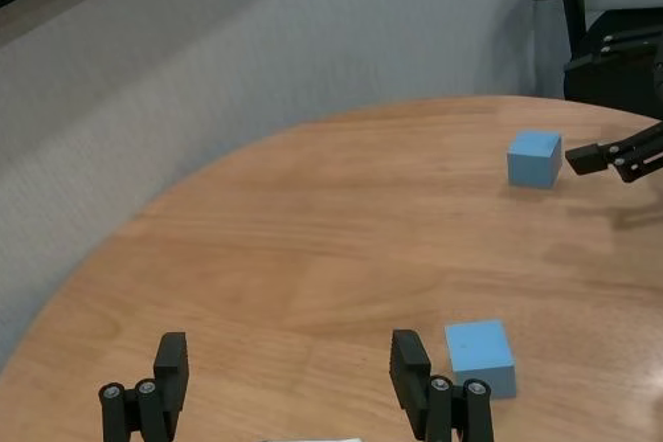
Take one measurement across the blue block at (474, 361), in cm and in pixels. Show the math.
Real size ≈ 3.0 cm
Opposite edges: (452, 364), (512, 357)
Size in the image = √((512 - 452)² + (364 - 357)²) = 60 px
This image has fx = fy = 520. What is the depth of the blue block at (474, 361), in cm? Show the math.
Depth = focal length · real size / size in the image = 520 · 3.0 / 60 = 26.0 cm
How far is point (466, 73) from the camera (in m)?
1.064
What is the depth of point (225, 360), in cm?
36.7
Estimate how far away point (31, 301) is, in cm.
50.6
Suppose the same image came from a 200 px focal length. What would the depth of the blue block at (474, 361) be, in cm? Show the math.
Depth = focal length · real size / size in the image = 200 · 3.0 / 60 = 10.0 cm
